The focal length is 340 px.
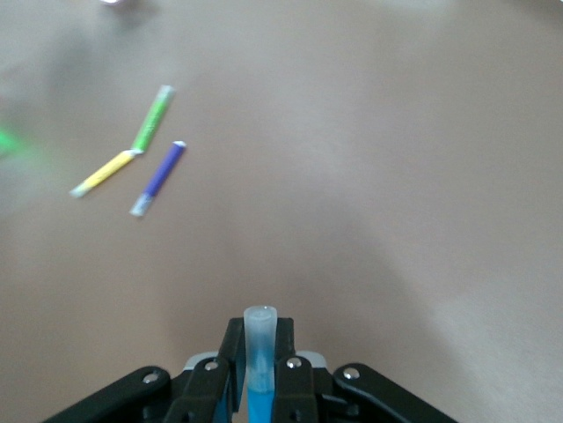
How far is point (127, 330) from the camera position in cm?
46.0

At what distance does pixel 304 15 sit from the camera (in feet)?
1.754

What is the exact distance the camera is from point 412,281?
342mm

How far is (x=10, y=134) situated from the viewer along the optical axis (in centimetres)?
78.5

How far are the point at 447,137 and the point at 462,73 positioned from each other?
85 mm

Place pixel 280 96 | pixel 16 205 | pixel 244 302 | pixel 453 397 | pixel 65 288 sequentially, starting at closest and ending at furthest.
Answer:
1. pixel 453 397
2. pixel 244 302
3. pixel 280 96
4. pixel 65 288
5. pixel 16 205

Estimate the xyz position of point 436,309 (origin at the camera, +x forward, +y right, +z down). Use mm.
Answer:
(325, 147, 93)

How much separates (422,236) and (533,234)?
0.097 metres

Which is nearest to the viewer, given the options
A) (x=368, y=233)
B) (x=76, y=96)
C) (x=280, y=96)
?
(x=368, y=233)

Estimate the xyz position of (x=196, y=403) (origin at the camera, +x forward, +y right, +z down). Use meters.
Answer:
(0.091, -0.023, 0.051)

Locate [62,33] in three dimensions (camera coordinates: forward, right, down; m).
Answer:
(0.861, -0.566, -0.456)

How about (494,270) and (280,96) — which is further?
(280,96)

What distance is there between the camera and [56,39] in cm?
86.5

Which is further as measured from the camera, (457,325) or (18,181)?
(18,181)

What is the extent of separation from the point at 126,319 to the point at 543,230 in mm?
501

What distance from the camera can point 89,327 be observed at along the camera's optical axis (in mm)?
489

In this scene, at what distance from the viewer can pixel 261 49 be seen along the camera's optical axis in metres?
0.547

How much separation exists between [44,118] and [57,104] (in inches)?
1.70

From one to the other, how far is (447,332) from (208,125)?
0.428 metres

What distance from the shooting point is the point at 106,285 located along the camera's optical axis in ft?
1.652

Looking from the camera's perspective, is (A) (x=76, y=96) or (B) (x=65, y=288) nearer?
(B) (x=65, y=288)

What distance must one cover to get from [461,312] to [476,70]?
27.5cm

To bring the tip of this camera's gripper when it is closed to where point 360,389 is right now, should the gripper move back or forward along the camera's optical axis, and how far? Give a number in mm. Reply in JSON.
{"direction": "back", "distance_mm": 63}

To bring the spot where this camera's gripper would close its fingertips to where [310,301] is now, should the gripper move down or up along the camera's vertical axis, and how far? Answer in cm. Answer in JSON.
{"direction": "down", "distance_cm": 3.8}

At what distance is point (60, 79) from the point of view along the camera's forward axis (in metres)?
0.781

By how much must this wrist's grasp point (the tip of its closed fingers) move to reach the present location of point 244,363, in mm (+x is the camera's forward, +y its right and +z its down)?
(-17, -6, 5)

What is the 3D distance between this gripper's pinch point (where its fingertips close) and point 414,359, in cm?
21.9
